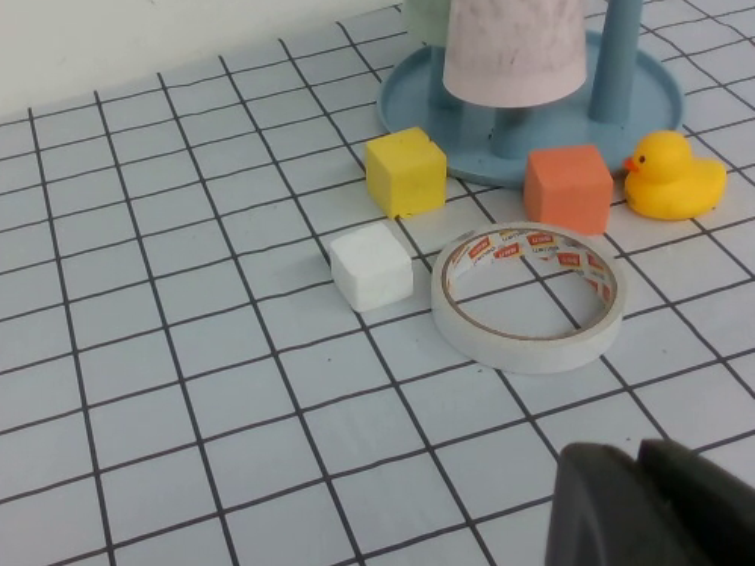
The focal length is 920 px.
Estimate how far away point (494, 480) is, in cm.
38.4
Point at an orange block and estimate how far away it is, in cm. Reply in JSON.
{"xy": [568, 189], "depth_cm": 47.5}
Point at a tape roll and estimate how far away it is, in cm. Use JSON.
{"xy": [515, 353], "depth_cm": 42.1}
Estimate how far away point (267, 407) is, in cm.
42.3
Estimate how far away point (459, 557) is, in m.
0.36
